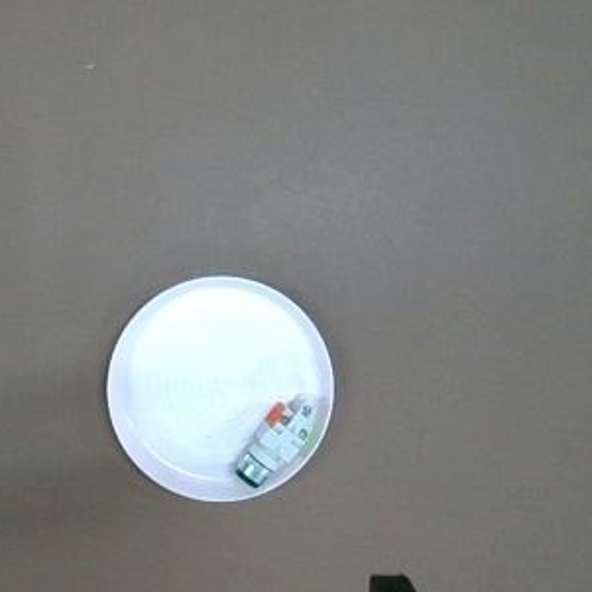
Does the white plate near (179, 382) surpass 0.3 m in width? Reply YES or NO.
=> NO
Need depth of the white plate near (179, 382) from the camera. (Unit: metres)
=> ~0.633 m
